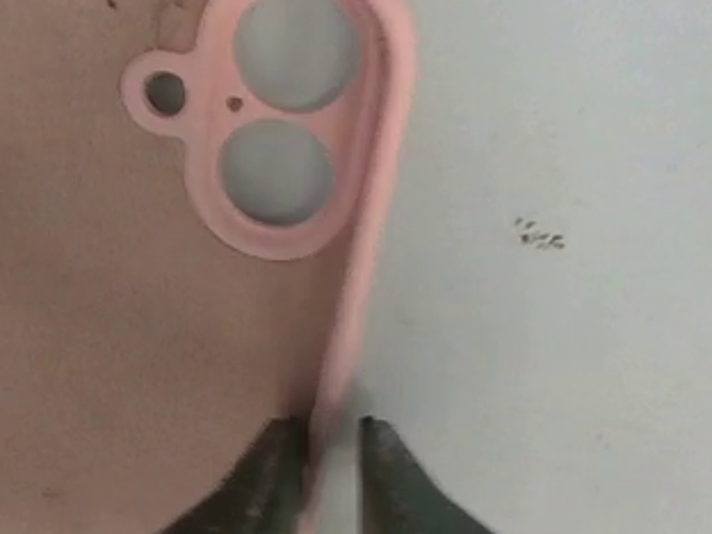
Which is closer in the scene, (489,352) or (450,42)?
(450,42)

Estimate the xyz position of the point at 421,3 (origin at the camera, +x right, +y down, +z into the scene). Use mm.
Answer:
(9, -35, 125)

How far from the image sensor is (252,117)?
130 mm

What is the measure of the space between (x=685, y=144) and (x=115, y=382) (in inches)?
3.81

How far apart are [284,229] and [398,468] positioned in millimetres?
40

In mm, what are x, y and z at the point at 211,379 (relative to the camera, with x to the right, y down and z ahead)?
(-24, 18, 148)

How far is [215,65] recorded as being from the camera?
0.412ft

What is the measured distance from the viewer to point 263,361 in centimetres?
14.6

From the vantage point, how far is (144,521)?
0.165 metres

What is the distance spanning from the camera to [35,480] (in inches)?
6.47

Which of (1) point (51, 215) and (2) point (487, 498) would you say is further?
(2) point (487, 498)

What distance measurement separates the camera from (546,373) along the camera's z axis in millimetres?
150

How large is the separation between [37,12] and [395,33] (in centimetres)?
4.9

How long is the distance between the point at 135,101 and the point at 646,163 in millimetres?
73

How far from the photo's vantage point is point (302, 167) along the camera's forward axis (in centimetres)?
13.5

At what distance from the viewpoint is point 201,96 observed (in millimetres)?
127

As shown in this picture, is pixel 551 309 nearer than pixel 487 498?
Yes

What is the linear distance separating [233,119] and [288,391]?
46mm

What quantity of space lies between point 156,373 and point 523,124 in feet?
0.232

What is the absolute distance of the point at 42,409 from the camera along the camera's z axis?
0.511 ft

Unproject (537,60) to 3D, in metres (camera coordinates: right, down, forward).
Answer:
(0.025, -0.028, 0.126)
